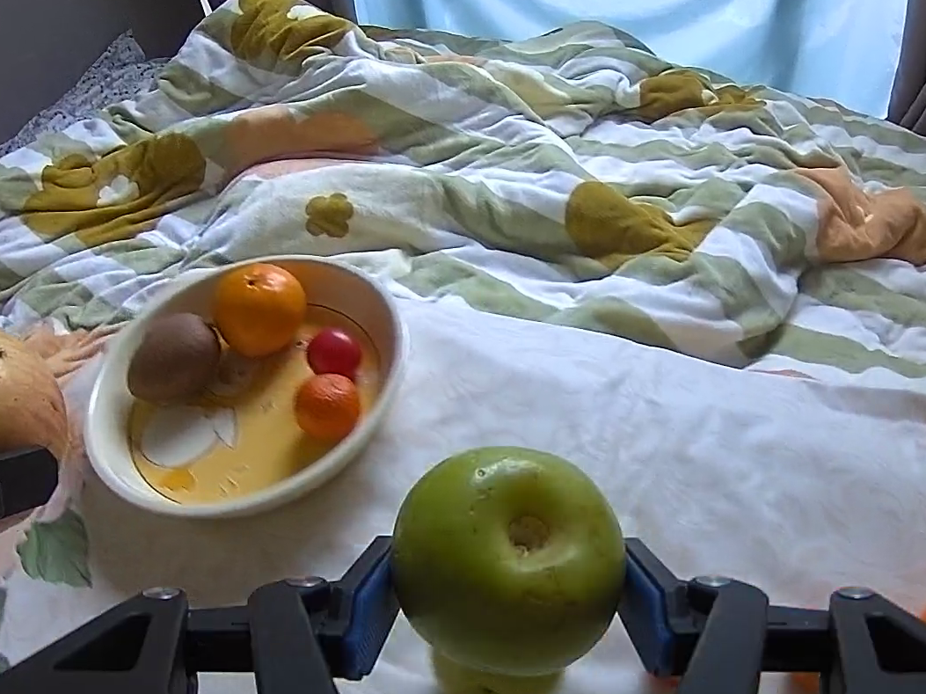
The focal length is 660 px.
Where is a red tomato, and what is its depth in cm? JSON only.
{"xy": [333, 352], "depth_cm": 35.0}
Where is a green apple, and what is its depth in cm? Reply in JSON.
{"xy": [509, 558], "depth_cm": 11.2}
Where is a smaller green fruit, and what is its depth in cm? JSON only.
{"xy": [496, 690], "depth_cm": 22.4}
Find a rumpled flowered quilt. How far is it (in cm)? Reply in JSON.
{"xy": [540, 207], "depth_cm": 73.7}
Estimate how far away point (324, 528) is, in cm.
30.7
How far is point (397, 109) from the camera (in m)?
0.873
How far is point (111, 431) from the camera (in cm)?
32.7
